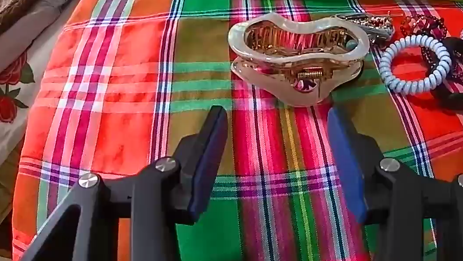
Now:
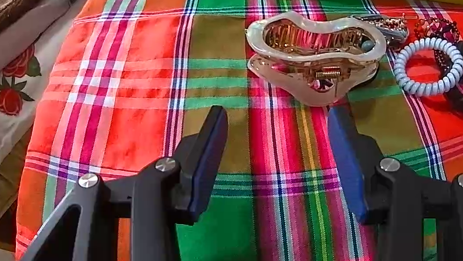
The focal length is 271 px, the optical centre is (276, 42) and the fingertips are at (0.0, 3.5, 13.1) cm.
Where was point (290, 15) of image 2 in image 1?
[271, 17]
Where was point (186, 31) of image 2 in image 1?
[171, 34]
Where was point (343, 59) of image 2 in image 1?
[324, 60]
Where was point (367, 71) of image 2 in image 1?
[351, 70]
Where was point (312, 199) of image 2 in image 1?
[296, 200]
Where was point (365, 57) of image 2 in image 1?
[347, 57]
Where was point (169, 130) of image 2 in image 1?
[155, 134]
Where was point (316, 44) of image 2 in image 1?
[298, 45]
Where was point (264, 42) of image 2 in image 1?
[246, 44]
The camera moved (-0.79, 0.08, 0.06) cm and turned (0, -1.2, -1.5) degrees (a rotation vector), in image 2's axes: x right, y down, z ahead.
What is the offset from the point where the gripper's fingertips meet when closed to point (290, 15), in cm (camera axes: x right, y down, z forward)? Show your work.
Same point in image 1: (271, 17)
Lens distortion: small
With the camera's turn undone = (271, 17) rotated by (0, 1.2, 1.5) degrees = (277, 17)
Parallax in x = 277 - 290 = -13 px
Pixels from centre = 277 - 276 = 1 px
Depth = (focal length * move right - pixels from centre * move ahead) / parallax = (271 * (-0.79) - 1 * 0.06) / (-13) = (-214.09 - 0.06) / (-13) = -214.15 / (-13) = 16.5 cm
Right of the camera = (x - centre x) * depth / focal length = (290 - 276) * 16.5 / 271 = 0.9 cm
Down from the camera = (y - centre y) * depth / focal length = (15 - 42) * 16.5 / 271 = -1.6 cm
From the fingertips = (right, down, depth) - fingertips = (0.9, -1.6, 16.5) - (0.0, 3.5, 13.1) = (0.9, -5.1, 3.4) cm
Between the fingers? no
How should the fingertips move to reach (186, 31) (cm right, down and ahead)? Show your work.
Same point in image 1: (171, 34)
Lens distortion: small
With the camera's turn undone = (171, 34) rotated by (0, 1.2, 1.5) degrees = (178, 31)
Parallax in x = 178 - 186 = -8 px, too small to triangulate
Depth by eye ~ 20.5 cm
Right of the camera ~ -7.0 cm
Down from the camera ~ -0.9 cm
From the fingertips = (right, down, depth) - fingertips = (-7.0, -0.9, 20.5) - (0.0, 3.5, 13.1) = (-7.0, -4.4, 7.4) cm
Between the fingers? no
